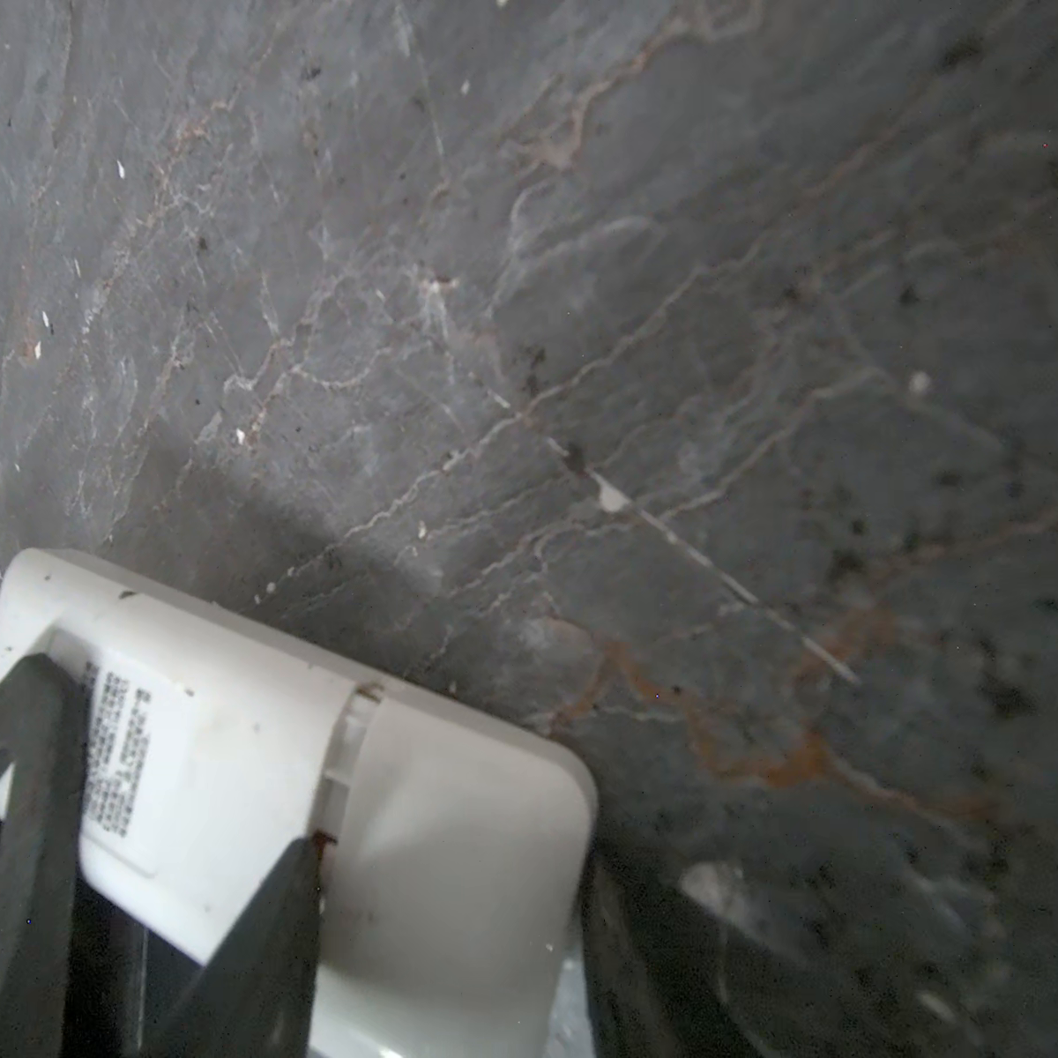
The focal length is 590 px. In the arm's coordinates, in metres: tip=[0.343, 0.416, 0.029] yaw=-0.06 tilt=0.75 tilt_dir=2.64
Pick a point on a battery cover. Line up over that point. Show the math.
Battery cover: at (470, 805)
Going straight down, the gripper lands at: (450, 868)
Gap right in the picture ≈ 0.008 m
Gap up in the picture ≈ 0.016 m
Picture right, in the arm's axes = (cos(yaw), sin(yaw)) = (cos(-0.06), sin(-0.06)) = (0.998, -0.060)
Picture up, in the arm's axes = (-sin(yaw), cos(yaw)) = (0.060, 0.998)
Move = gap right * picture right + gap up * picture up = 0.008 * (0.998, -0.060) + 0.016 * (0.060, 0.998) = (0.009, 0.015) m
New position = tip + move = (0.343, 0.416) + (0.009, 0.015) = (0.352, 0.431) m
Length of the move = sqrt(0.009^2 + 0.015^2) = 0.017 m
Lined up before moving (within 0.02 m)? 0.017 < 0.02, so yes
